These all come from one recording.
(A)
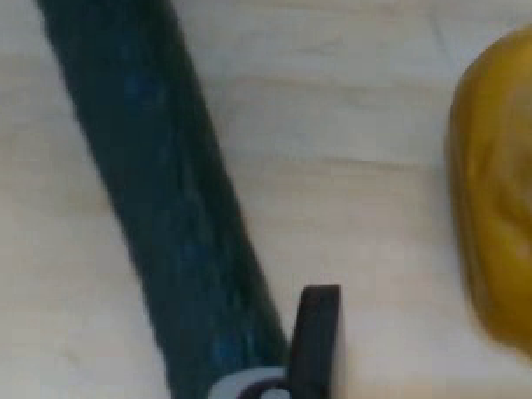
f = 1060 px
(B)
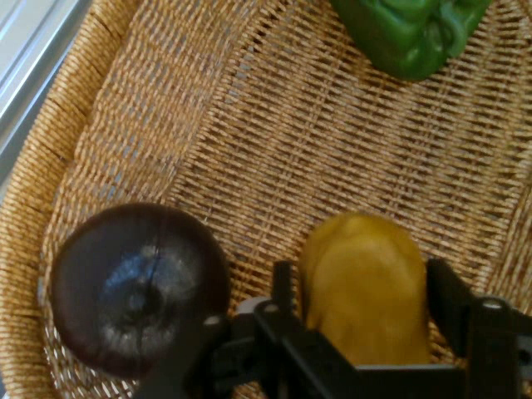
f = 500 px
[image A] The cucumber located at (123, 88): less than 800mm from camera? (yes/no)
yes
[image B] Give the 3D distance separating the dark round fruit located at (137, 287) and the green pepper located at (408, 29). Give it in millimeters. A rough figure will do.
165mm
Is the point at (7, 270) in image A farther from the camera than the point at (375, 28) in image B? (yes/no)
yes
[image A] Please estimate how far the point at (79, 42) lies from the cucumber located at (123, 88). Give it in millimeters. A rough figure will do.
21mm
